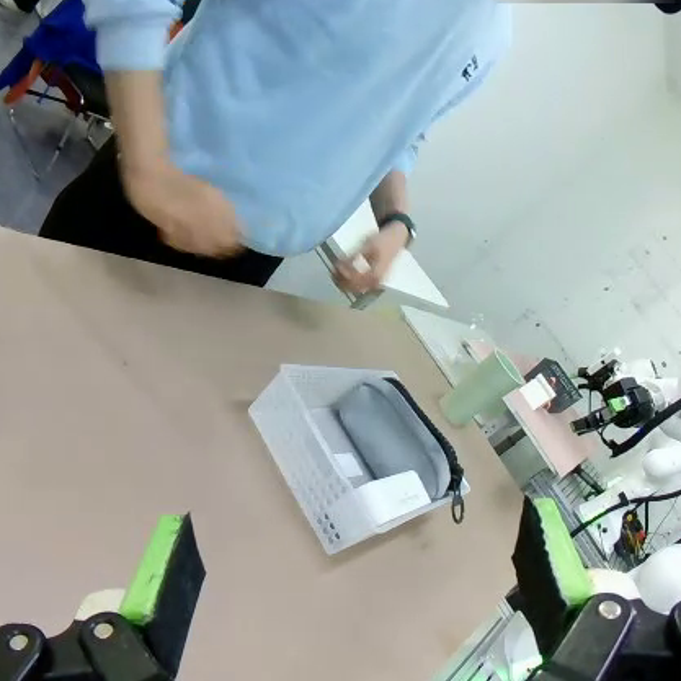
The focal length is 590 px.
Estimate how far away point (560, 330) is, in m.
3.241
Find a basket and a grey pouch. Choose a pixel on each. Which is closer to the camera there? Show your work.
Basket: at (293, 413), depth ~ 63.4 cm
Grey pouch: at (396, 438), depth ~ 77.0 cm
Compare the depths: 63.4 < 77.0
Closer to the camera: basket
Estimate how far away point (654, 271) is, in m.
2.926
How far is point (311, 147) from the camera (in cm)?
73.9
